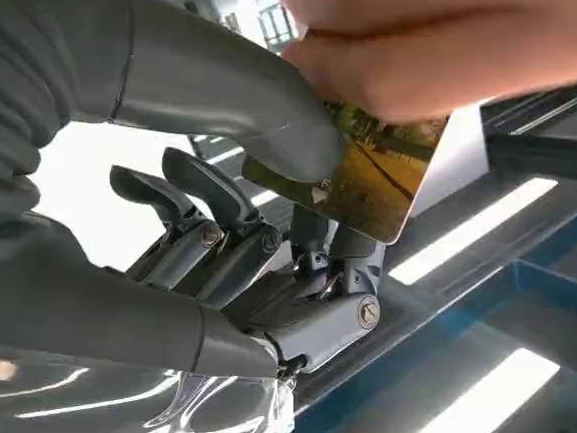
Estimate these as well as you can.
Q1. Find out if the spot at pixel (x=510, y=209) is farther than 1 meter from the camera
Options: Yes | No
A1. Yes

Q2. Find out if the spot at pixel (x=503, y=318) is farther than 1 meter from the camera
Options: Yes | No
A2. Yes

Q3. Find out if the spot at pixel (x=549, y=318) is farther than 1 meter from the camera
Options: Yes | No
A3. Yes

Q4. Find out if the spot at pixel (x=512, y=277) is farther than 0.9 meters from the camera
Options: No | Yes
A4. Yes

